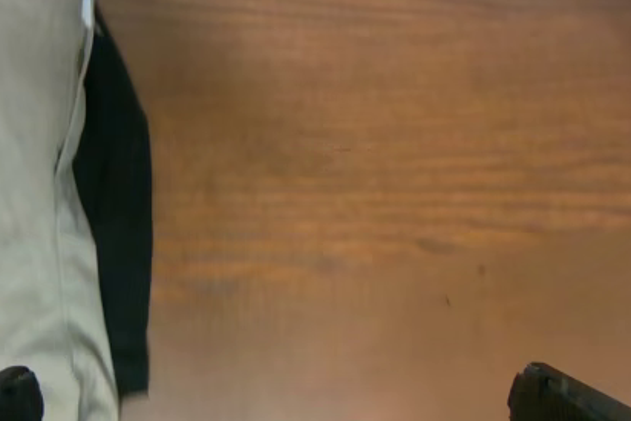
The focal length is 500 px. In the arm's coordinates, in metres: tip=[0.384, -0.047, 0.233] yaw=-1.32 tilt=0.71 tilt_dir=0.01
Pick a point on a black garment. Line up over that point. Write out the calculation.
Black garment: pixel (112, 163)
Where the gripper would land: (203, 349)
Error right in the image ≈ -0.064 m
Error up in the image ≈ 0.117 m
Image right, in the arm's axes = (cos(yaw), sin(yaw)) = (cos(-1.32), sin(-1.32)) = (0.248, -0.969)
Image up, in the arm's axes = (-sin(yaw), cos(yaw)) = (0.969, 0.248)
Move = error right × image right + error up × image up = -0.064 × (0.248, -0.969) + 0.117 × (0.969, 0.248) = (0.098, 0.091) m
Target = tip + move = (0.384, -0.047) + (0.098, 0.091) = (0.482, 0.044) m
Distance to move = √(0.098² + 0.091²) = 0.134 m
Lined up before the move (within 0.02 m)? 0.134 ≥ 0.02, so no
